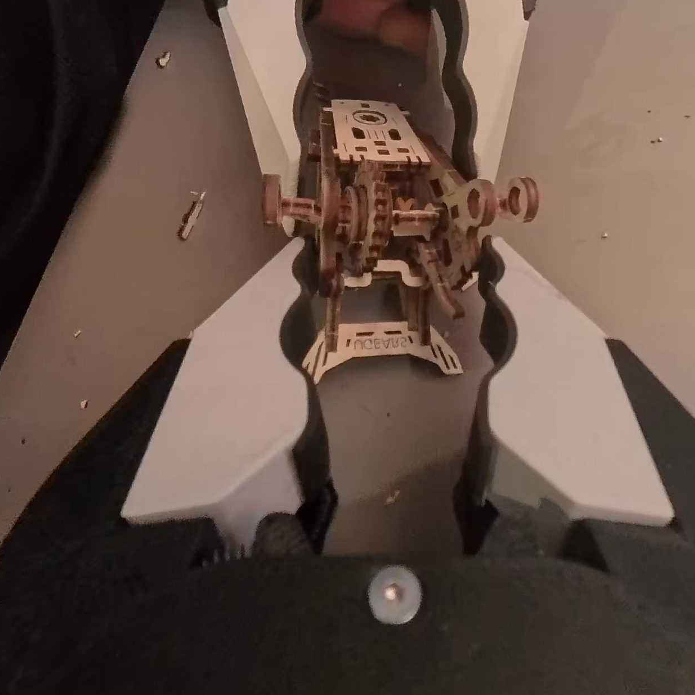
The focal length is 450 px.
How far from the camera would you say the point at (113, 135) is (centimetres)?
It's 25.4 cm away.
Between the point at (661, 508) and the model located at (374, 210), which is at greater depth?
The model located at (374, 210) is further.
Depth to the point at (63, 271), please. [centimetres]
Approximately 24.4 cm.
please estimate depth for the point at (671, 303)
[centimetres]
Somewhere near 13.9 cm.
